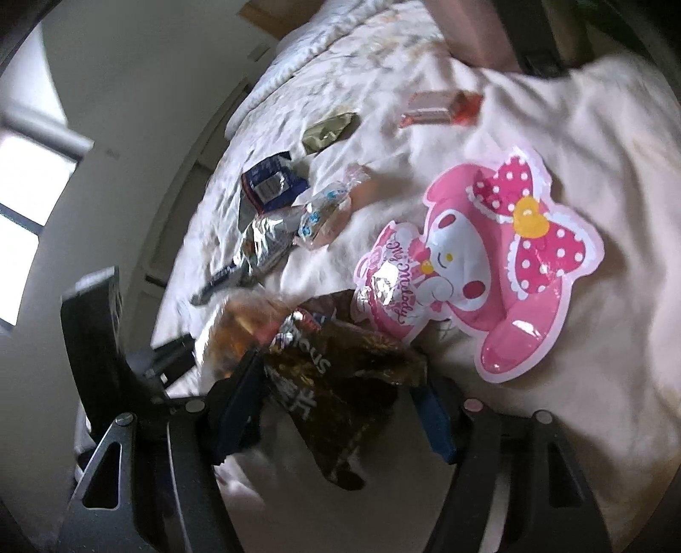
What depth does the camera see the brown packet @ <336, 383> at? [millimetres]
89 millimetres.
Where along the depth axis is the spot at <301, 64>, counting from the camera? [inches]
20.1 inches.
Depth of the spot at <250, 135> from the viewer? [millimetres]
515 millimetres.
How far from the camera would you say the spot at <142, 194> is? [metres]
0.916 metres.
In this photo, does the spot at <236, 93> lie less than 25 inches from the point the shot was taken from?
No.
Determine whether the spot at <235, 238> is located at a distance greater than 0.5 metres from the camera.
No.
